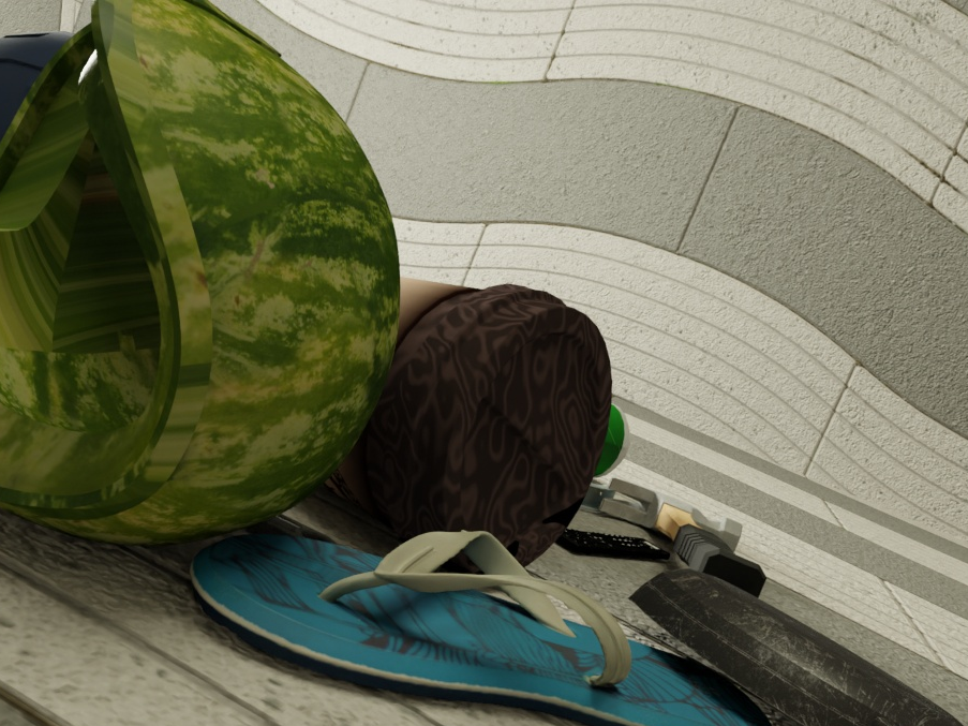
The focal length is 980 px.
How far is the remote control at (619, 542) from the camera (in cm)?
79.1
